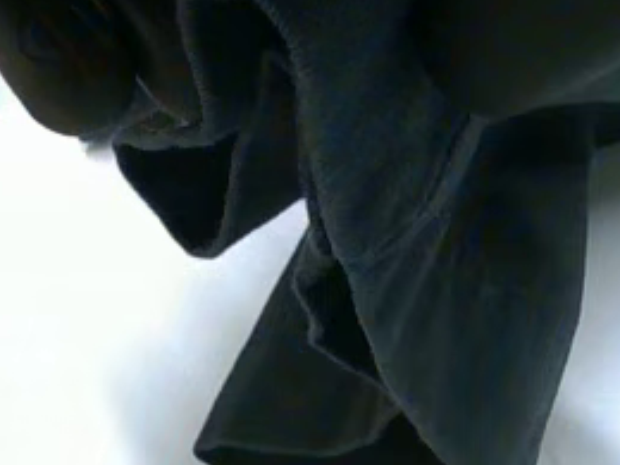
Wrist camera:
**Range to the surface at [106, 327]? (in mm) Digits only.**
317

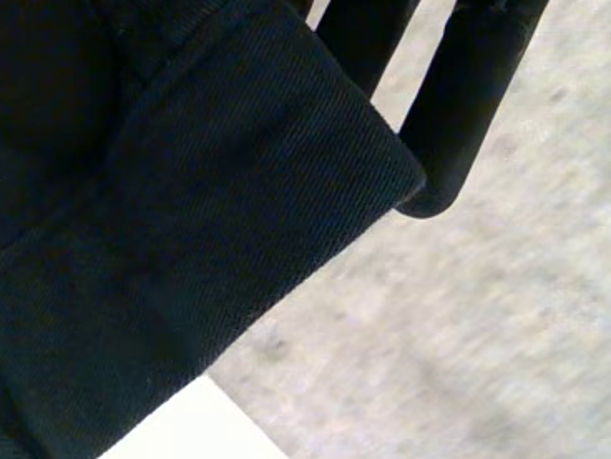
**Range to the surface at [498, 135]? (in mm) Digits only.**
567

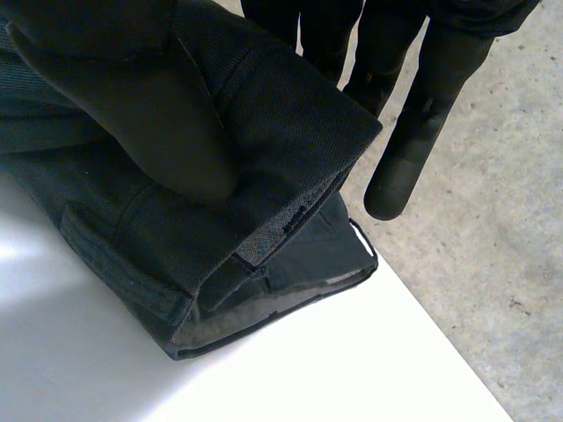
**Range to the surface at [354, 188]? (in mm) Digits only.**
575

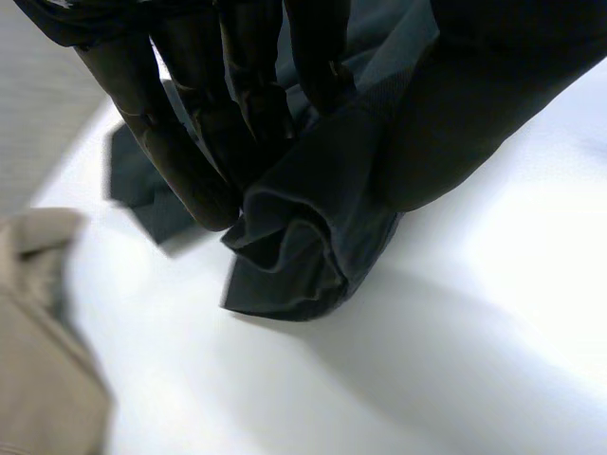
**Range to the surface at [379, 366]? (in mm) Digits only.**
224

